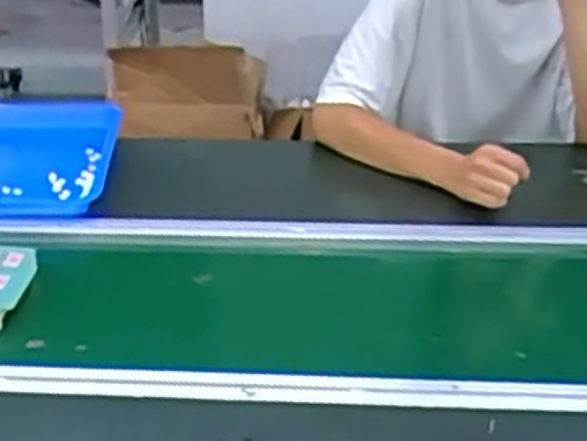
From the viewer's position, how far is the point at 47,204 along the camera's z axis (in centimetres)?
128.6

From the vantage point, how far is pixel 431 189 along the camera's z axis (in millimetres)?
1440

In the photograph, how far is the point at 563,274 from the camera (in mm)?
1482

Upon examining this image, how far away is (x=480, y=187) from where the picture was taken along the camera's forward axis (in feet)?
4.446

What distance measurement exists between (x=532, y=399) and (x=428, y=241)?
0.350 m

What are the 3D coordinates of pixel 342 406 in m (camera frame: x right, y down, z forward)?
(0.049, 0.191, 0.968)

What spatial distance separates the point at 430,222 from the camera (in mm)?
1314

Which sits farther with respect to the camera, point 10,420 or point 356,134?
point 356,134

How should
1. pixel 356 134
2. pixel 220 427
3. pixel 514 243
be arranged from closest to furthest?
pixel 220 427
pixel 514 243
pixel 356 134

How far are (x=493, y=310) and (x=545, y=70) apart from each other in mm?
406

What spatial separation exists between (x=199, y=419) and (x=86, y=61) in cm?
198.0

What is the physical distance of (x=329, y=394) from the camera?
3.233ft

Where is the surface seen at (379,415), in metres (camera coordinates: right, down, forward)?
(0.087, 0.199, 0.964)

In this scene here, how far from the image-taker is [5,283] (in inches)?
43.96

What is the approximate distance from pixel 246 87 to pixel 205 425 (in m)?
1.789

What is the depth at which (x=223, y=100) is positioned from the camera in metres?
2.529

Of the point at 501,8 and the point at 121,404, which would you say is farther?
the point at 501,8

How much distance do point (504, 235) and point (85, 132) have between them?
0.701m

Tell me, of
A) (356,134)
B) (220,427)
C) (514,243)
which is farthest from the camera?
(356,134)

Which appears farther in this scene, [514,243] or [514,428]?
[514,243]

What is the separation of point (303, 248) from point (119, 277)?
0.969ft

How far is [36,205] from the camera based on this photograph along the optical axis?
1292mm

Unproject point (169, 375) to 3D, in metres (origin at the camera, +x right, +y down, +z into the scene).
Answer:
(-0.132, 0.165, 0.991)
